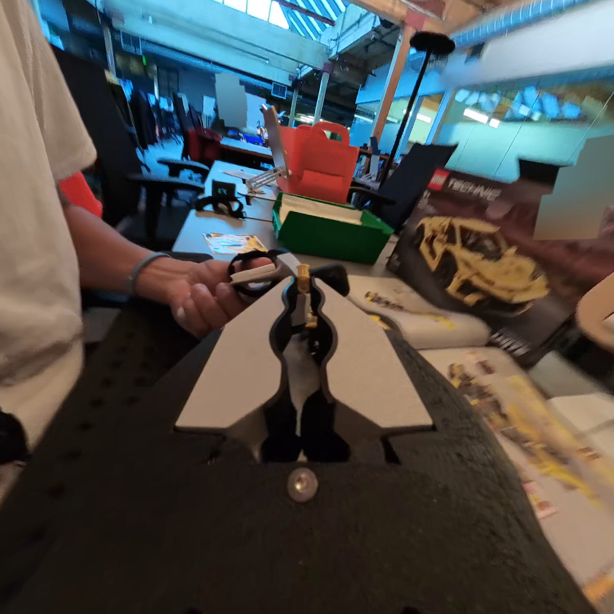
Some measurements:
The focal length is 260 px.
**Question:** Is distance camera to the spot at pixel x=410, y=315 smaller than 100 cm?
**Answer:** Yes.

**Question:** How far is the spot at pixel x=139, y=209 to the spot at pixel x=570, y=483?
**Answer:** Just about 145 cm.

**Question:** Of the two, the spot at pixel x=139, y=209 and the spot at pixel x=458, y=0, which is closest to the camera?
**Answer:** The spot at pixel x=139, y=209 is closer.

**Question:** Give me the depth of the spot at pixel x=570, y=483.
**Answer:** 28 cm, roughly.

**Question:** The spot at pixel x=131, y=189 is how far from the camera?
**Answer:** I'd say 105 cm.

**Question:** Can you tell how far the spot at pixel x=82, y=160 is from the camera?
**Answer:** About 30 cm.

**Question:** distance from camera to the spot at pixel x=175, y=203?
**Answer:** About 138 cm.

**Question:** In three-dimensional space, how far apart are the spot at pixel x=175, y=203 and the spot at pixel x=82, y=160?
**Answer:** Somewhere around 123 cm.

